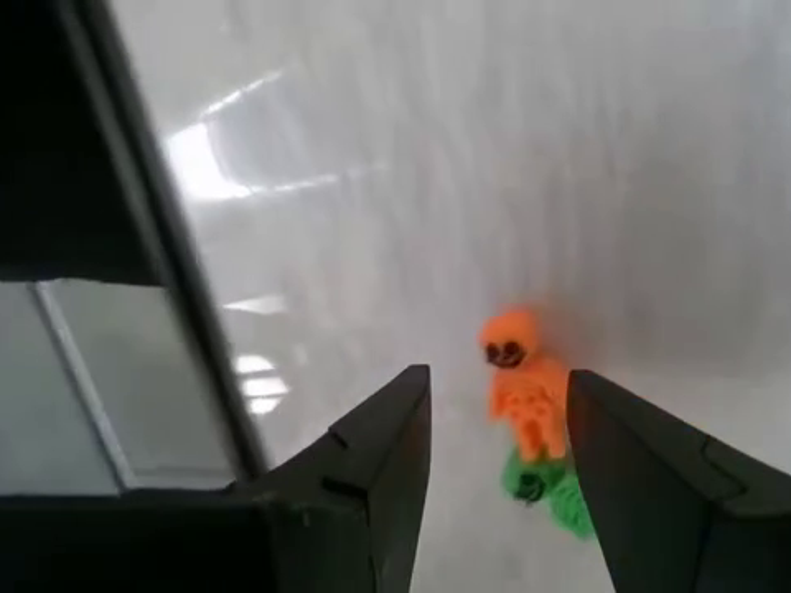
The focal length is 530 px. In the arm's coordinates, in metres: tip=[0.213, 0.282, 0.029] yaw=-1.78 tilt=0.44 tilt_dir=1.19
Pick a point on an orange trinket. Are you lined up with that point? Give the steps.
Orange trinket: at (521, 392)
Going straight down, the gripper lands at: (517, 367)
Offset right in the picture ~ 0.001 m
Offset up in the picture ~ -0.006 m
Picture right, in the arm's axes = (cos(yaw), sin(yaw)) = (cos(-1.78), sin(-1.78)) = (-0.208, -0.978)
Picture up, in the arm's axes = (-sin(yaw), cos(yaw)) = (0.978, -0.208)
Move = offset right * picture right + offset up * picture up = 0.001 * (-0.208, -0.978) + (-0.006) * (0.978, -0.208) = (-0.006, 0.000) m
Target = tip + move = (0.213, 0.282) + (-0.006, 0.000) = (0.207, 0.282) m
Distance to move = sqrt((-0.006)**2 + 0.000**2) = 0.006 m
Lined up (within 0.02 m)? 0.006 < 0.02, so yes
